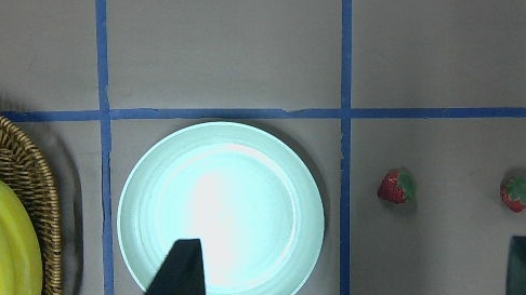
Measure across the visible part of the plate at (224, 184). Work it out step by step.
True size ≈ 19.8 cm
Edges: (132, 169), (310, 270)
Size in pixels = √((310 − 132)² + (270 − 169)²) = 205 px
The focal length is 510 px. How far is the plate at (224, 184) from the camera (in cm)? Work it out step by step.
Distance = focal length × true size / size in pixels = 510 × 19.8 / 205 = 49.3 cm
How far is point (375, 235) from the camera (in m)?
0.516
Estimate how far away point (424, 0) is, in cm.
50.1
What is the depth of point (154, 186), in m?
0.494
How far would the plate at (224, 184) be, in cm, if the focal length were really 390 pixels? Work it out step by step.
Distance = focal length × true size / size in pixels = 390 × 19.8 / 205 = 37.7 cm
